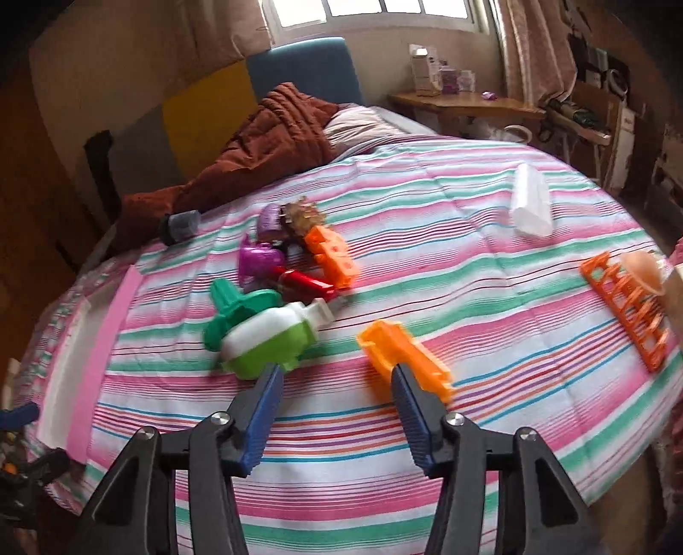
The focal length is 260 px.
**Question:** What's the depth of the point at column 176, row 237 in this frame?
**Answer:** 14.6 in

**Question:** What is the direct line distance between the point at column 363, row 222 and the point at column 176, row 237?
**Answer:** 12.0 in

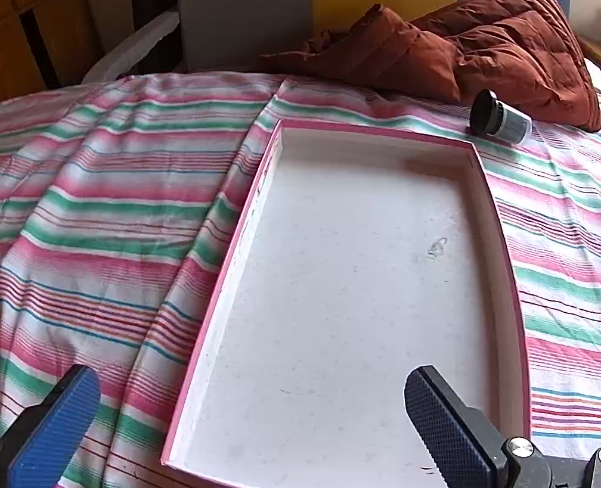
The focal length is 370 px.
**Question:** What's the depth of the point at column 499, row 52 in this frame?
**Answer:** 16.2 in

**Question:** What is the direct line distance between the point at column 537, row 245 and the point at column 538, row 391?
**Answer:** 5.5 in

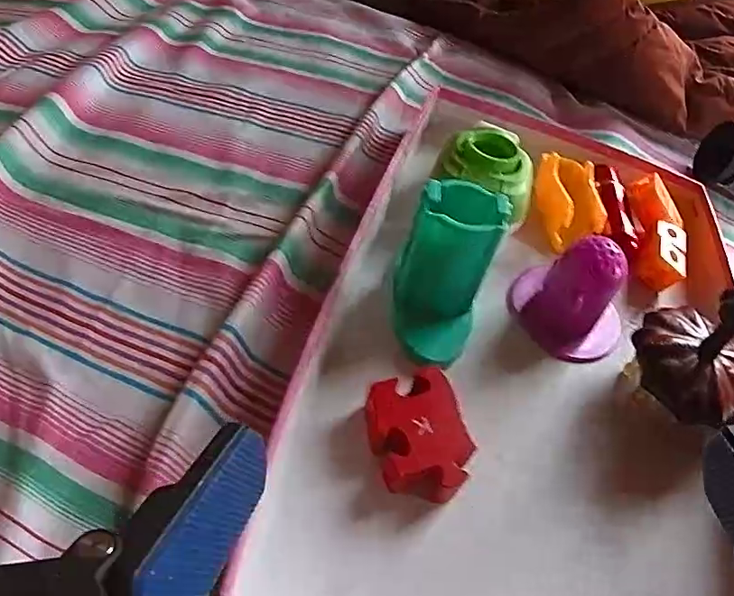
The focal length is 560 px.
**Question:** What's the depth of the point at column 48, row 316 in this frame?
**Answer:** 8.4 in

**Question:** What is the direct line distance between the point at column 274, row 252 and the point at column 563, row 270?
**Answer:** 5.0 in

